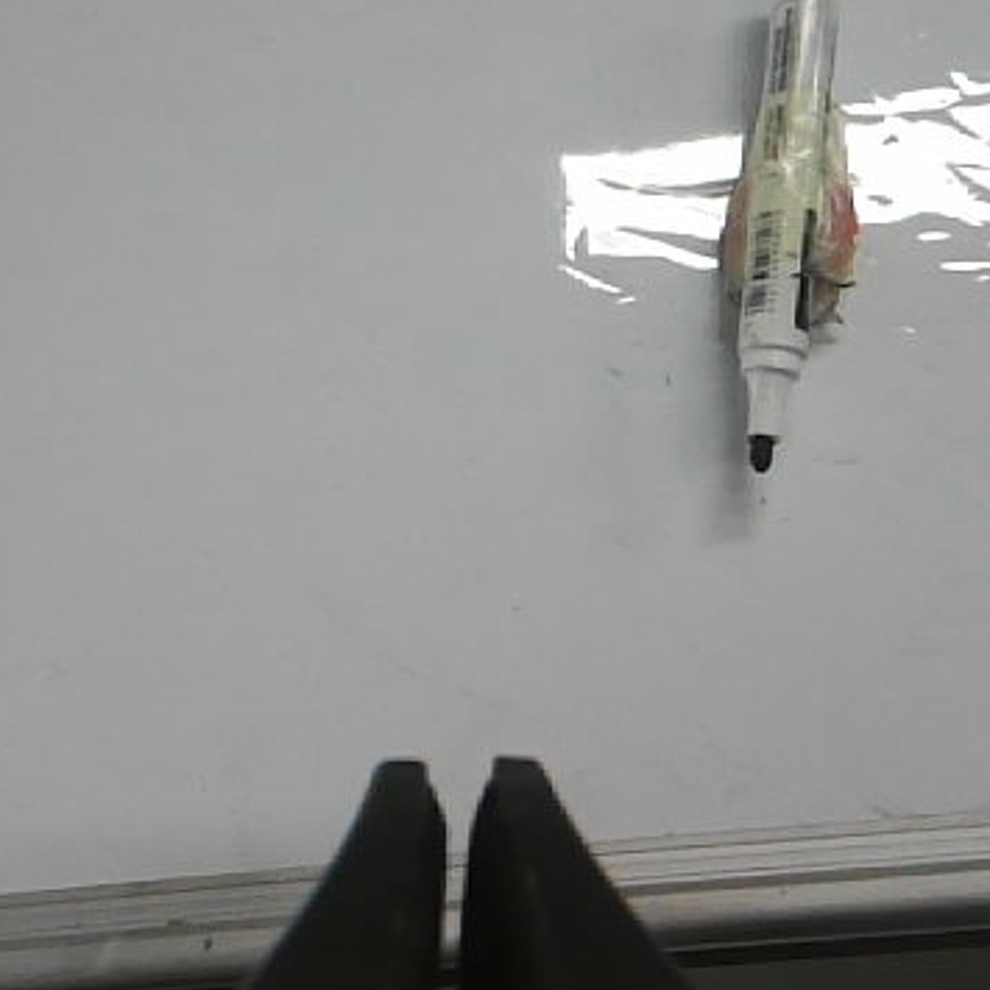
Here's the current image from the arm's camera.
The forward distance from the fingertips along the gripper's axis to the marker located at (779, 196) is 0.204 meters.
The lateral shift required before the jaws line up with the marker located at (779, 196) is 0.074 meters right.
